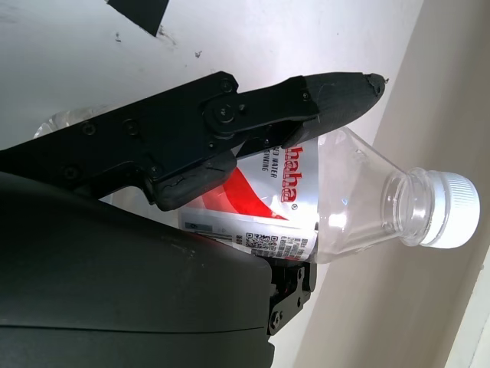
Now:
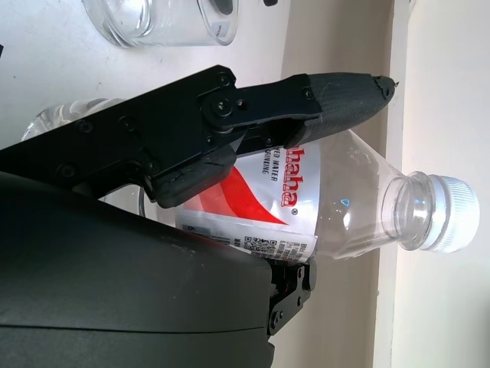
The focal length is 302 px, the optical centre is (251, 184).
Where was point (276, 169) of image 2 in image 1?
moved
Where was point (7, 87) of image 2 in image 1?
out of view
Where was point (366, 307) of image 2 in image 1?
[470, 276]
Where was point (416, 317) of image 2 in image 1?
out of view
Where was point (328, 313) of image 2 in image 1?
[421, 272]
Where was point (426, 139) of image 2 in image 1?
out of view
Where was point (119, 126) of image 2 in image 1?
on the gripper
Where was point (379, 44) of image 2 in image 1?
out of view
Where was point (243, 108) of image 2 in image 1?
on the gripper
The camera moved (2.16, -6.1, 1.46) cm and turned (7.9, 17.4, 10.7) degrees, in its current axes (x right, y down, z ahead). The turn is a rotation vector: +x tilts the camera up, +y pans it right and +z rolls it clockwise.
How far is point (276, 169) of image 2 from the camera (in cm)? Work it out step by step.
In image 1: it moved, so can't triangulate
Depth by eye ≈ 10.5 cm
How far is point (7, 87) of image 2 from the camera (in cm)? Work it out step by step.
In image 1: out of view, so can't triangulate
Depth by eye ≈ 15.7 cm
